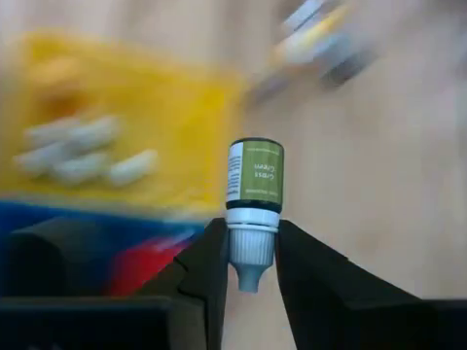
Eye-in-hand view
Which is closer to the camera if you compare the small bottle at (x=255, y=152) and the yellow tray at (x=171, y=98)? The small bottle.
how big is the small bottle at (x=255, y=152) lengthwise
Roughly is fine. Approx. 0.05 metres.
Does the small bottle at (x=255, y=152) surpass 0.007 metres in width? Yes.
